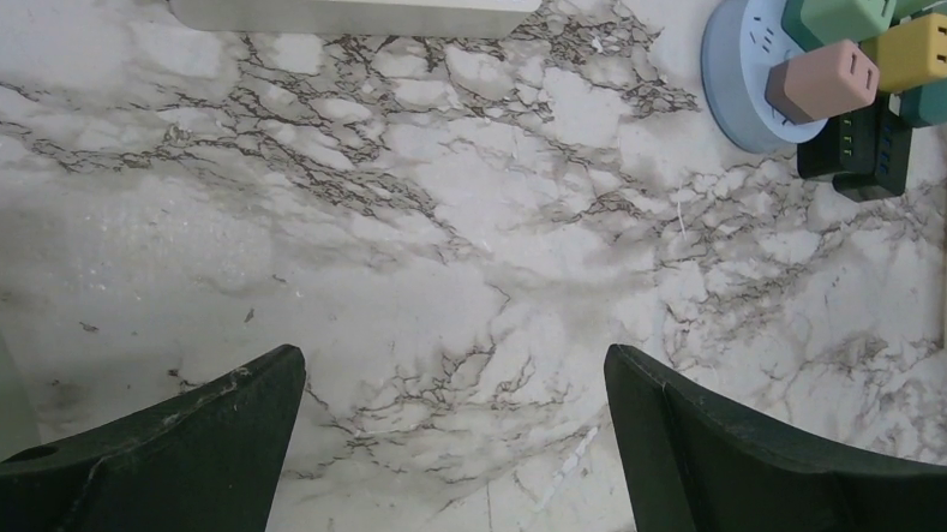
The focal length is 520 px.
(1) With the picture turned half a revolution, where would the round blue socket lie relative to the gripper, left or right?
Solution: Left
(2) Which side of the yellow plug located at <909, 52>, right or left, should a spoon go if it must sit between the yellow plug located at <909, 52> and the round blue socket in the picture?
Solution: Left
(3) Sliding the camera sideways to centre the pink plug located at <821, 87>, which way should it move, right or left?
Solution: Right
